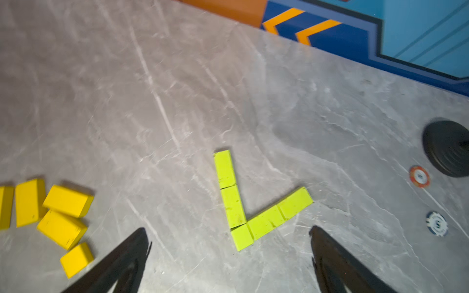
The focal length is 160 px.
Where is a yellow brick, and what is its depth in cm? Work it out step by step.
Location: (61, 227)
Edge pixels: (45, 215), (79, 240)
Size in pixels = √((79 - 45)² + (240 - 215)²) = 42 px
True size ≈ 6.4 cm
Depth = focal length × true size / size in pixels = 160 × 6.4 / 42 = 24.4 cm
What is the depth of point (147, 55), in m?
0.36
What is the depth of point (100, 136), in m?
0.31
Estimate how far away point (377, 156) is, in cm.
34.5
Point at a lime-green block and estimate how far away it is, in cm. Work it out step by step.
Location: (298, 199)
Edge pixels: (281, 212), (308, 193)
Size in pixels = √((308 - 281)² + (212 - 193)²) = 33 px
True size ≈ 6.0 cm
Depth = focal length × true size / size in pixels = 160 × 6.0 / 33 = 29.1 cm
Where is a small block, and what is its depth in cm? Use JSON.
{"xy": [66, 200], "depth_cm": 26.3}
